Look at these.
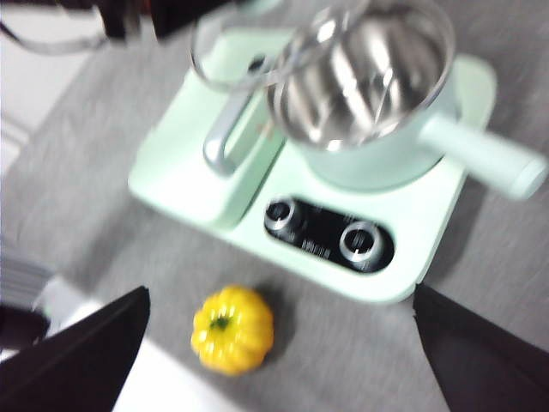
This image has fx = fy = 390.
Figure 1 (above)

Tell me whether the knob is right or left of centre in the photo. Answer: Right.
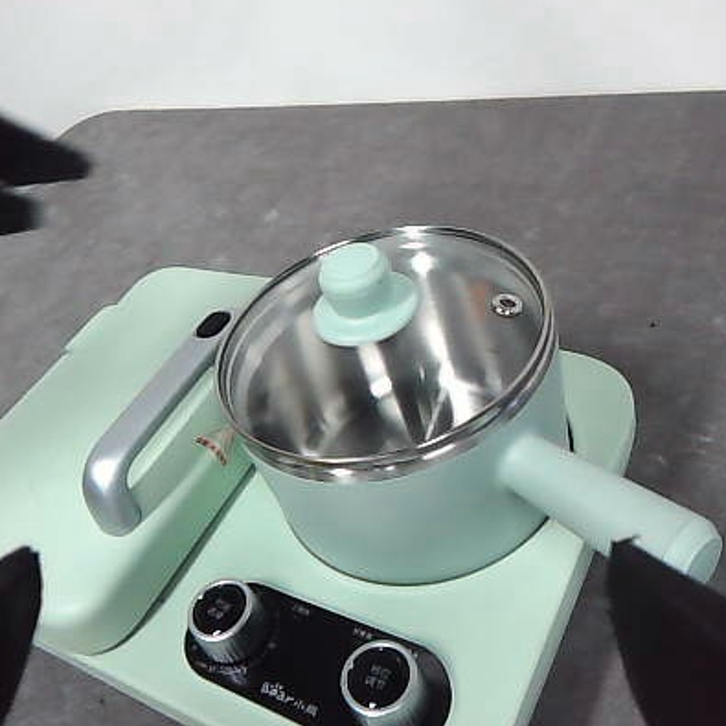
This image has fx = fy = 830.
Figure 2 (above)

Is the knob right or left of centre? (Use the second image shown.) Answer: Left.
